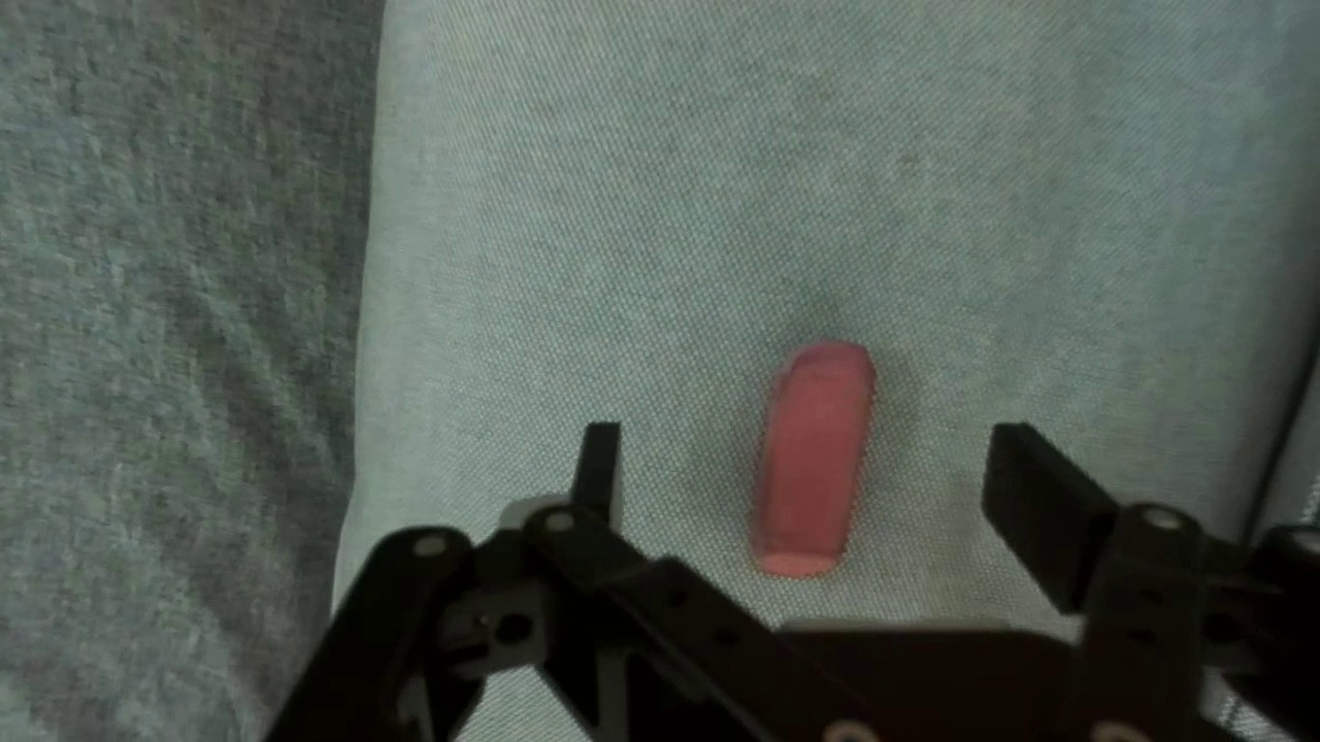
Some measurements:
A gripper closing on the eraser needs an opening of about 2.4 centimeters.
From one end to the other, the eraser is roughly 5.9 centimeters.
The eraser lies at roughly 17.6 centimeters from the camera.
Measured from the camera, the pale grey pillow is 17.5 centimeters away.
